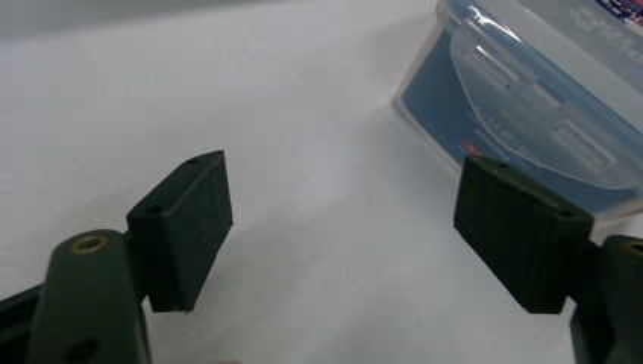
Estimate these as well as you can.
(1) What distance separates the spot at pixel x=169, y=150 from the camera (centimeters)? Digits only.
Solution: 14
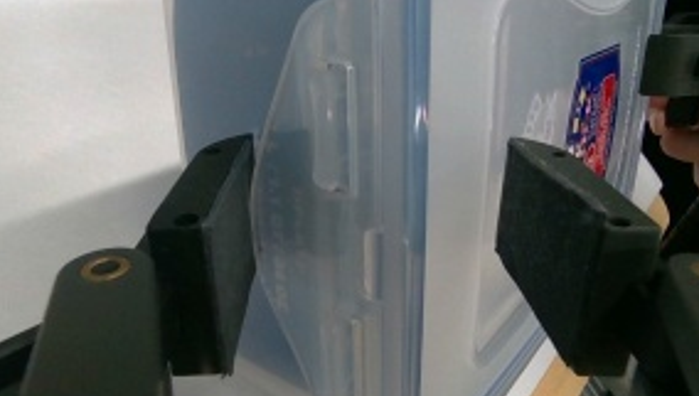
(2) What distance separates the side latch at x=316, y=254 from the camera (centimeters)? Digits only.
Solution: 11
